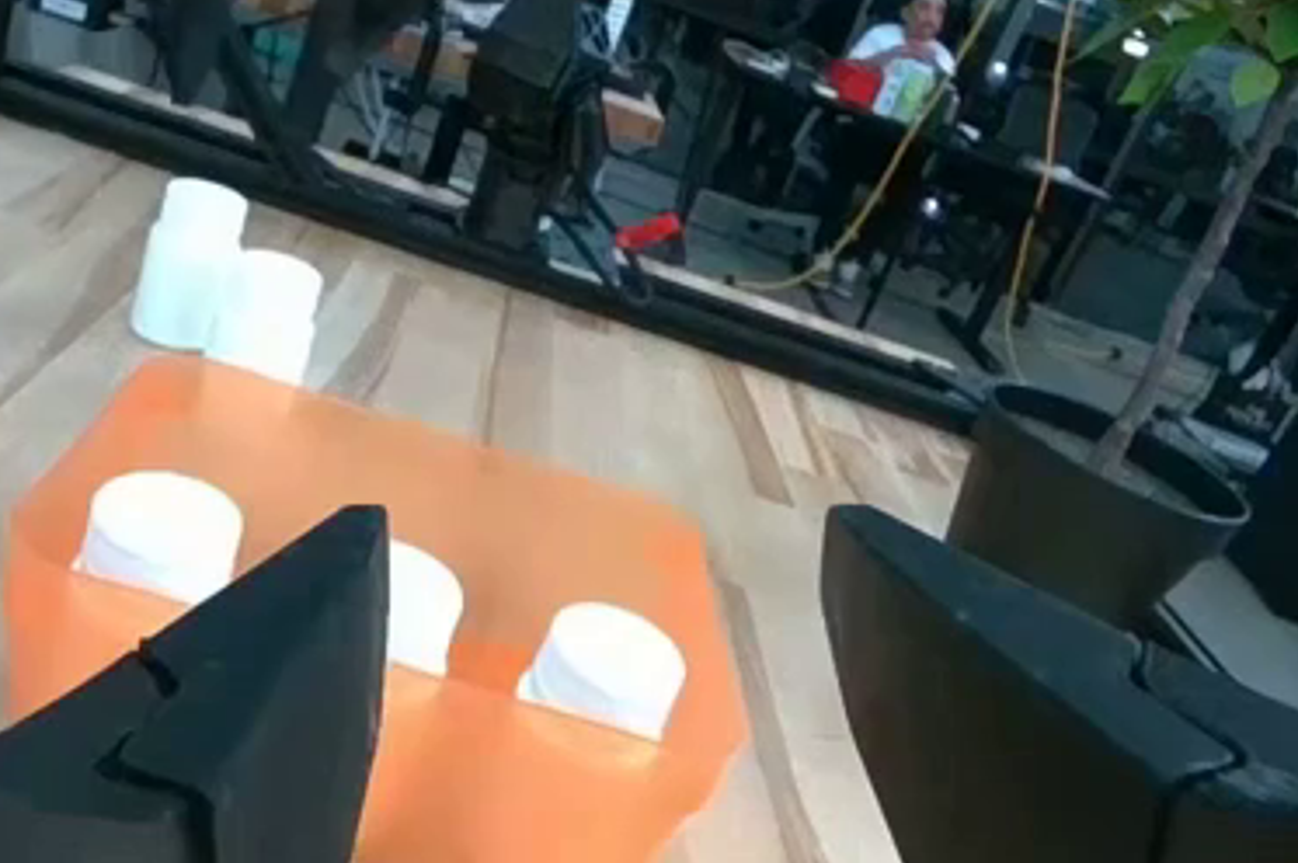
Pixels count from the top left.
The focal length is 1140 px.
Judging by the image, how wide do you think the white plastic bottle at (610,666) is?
3.7cm
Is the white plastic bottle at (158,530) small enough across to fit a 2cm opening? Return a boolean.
false
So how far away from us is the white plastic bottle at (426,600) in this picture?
28.6cm
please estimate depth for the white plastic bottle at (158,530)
26.4cm
